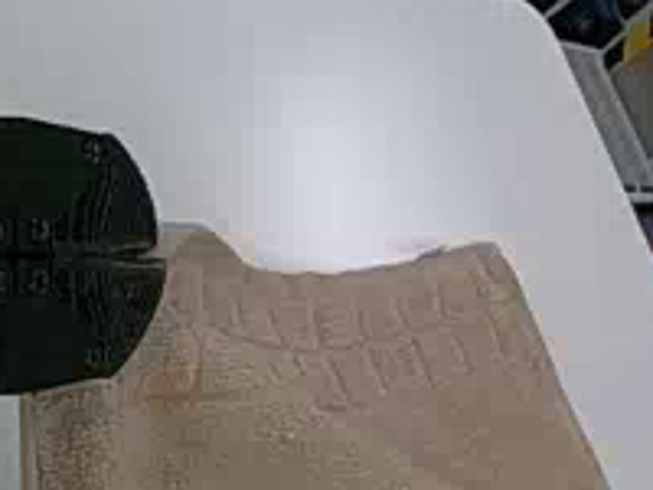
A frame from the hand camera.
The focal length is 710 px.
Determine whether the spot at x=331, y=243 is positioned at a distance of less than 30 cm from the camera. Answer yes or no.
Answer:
no
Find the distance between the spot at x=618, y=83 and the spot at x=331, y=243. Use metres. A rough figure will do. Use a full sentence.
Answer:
The vector from the spot at x=618, y=83 to the spot at x=331, y=243 has a length of 2.11 m.
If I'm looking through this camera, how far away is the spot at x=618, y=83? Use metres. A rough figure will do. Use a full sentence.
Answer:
The spot at x=618, y=83 is at a depth of 2.19 m.
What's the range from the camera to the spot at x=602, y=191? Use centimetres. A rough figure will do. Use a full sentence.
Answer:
In camera coordinates, the spot at x=602, y=191 has a depth of 53 cm.
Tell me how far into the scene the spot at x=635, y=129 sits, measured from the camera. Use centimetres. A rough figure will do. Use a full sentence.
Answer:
In this image, the depth of the spot at x=635, y=129 is roughly 215 cm.
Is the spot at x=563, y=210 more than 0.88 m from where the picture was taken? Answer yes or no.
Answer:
no
